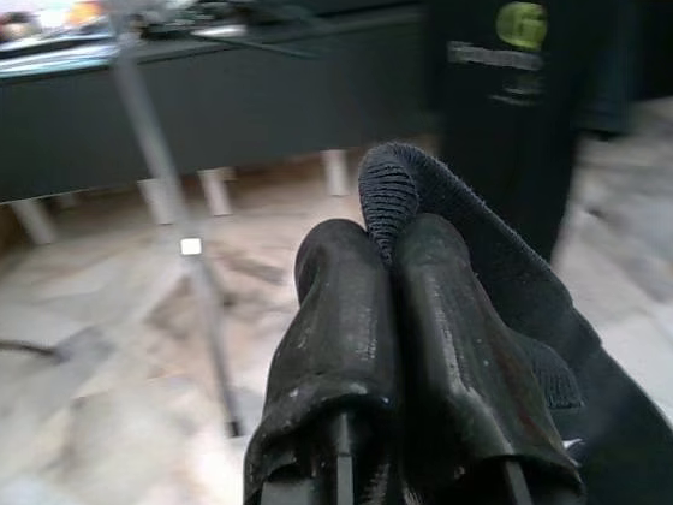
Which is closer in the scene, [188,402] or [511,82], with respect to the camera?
[511,82]

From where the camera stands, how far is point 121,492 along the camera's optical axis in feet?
2.868

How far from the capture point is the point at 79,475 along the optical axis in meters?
0.907

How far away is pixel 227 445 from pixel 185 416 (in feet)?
0.399

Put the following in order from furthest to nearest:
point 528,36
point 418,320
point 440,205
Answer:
point 528,36 > point 440,205 > point 418,320

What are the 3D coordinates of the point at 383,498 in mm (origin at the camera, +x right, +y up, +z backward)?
(7, -35, -70)

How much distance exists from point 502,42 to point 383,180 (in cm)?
79.9

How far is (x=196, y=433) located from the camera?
95.0 centimetres

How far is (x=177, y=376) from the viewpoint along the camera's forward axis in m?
1.071

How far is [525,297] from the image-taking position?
12.3 centimetres

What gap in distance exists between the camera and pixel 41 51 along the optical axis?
4.017 feet

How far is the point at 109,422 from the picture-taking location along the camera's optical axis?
994 millimetres

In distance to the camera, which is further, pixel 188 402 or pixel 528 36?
pixel 188 402

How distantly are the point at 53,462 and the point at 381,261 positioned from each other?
109.5 cm

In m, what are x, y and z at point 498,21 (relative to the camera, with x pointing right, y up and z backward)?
(0.257, 0.368, -0.775)

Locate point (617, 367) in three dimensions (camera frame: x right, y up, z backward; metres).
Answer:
(0.085, -0.035, -0.147)

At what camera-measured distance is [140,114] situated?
73.7cm

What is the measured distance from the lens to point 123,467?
91.1 centimetres

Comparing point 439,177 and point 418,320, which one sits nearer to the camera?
point 418,320

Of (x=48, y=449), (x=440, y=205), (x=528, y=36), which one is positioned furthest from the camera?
(x=48, y=449)

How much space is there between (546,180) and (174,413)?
2.783 ft

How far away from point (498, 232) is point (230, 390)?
35.14 inches
